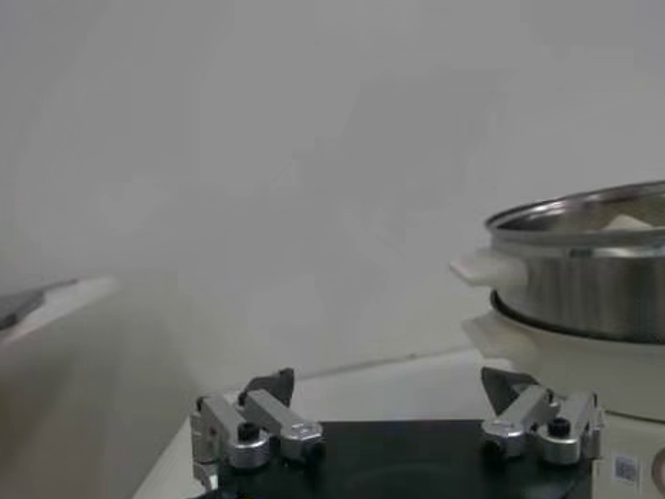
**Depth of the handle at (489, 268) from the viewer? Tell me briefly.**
The camera is separated from the handle at (489, 268) by 35.7 centimetres.

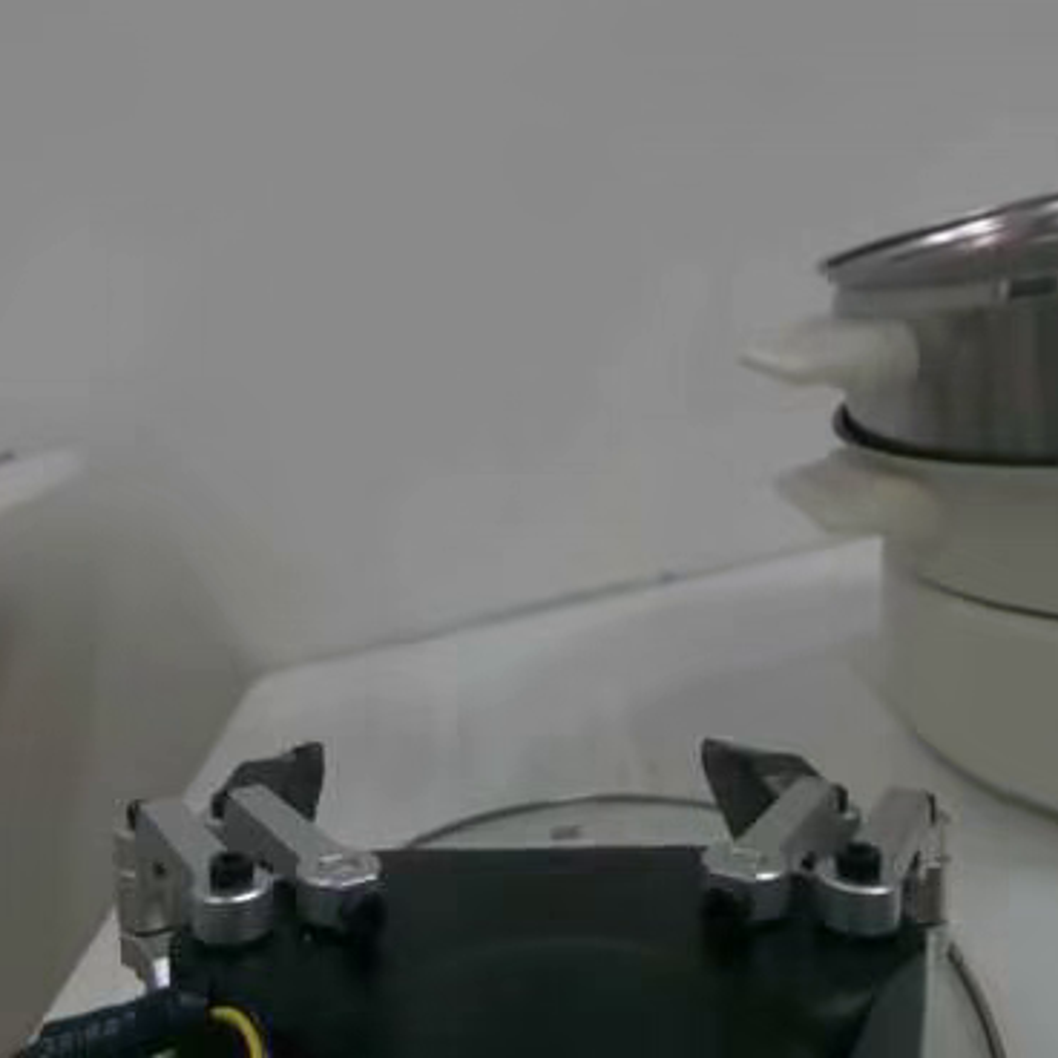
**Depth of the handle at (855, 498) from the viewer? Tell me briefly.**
The camera is separated from the handle at (855, 498) by 36.3 centimetres.

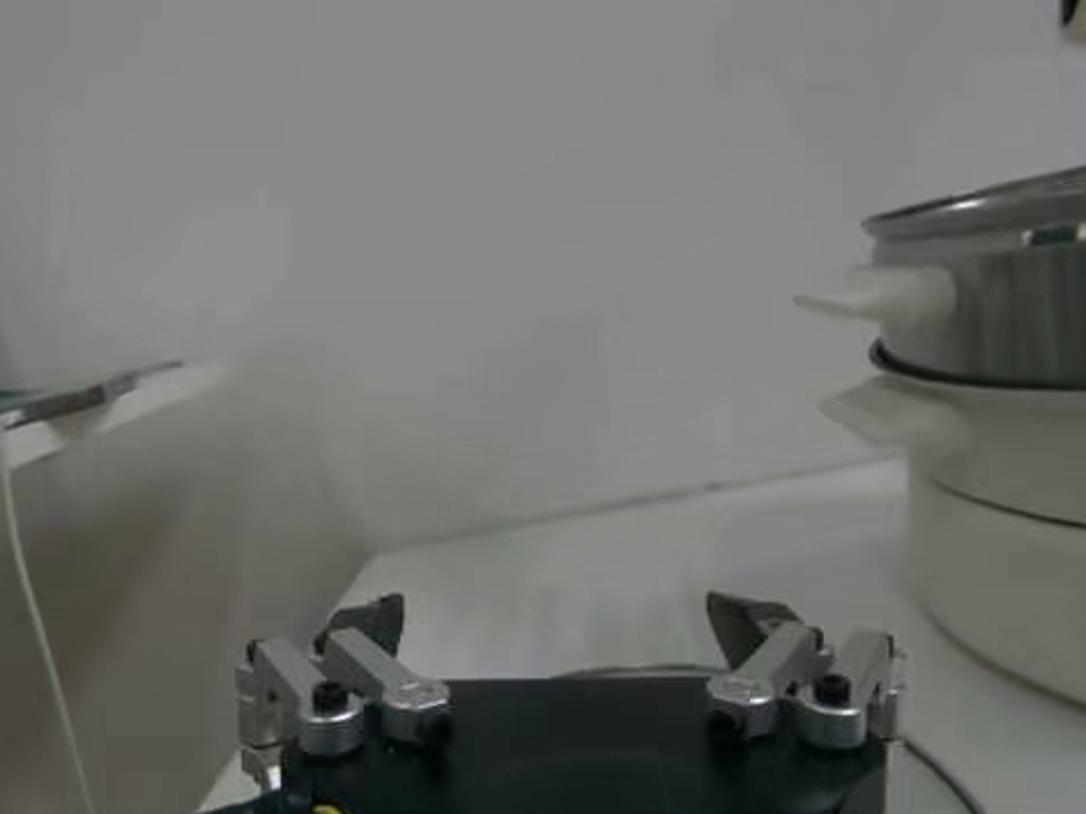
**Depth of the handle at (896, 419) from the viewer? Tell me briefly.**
The camera is separated from the handle at (896, 419) by 33.6 centimetres.

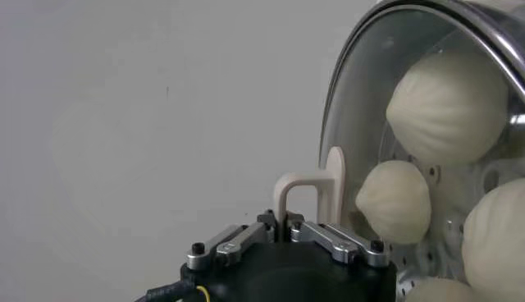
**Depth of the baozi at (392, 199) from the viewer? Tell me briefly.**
The camera is separated from the baozi at (392, 199) by 23.8 centimetres.

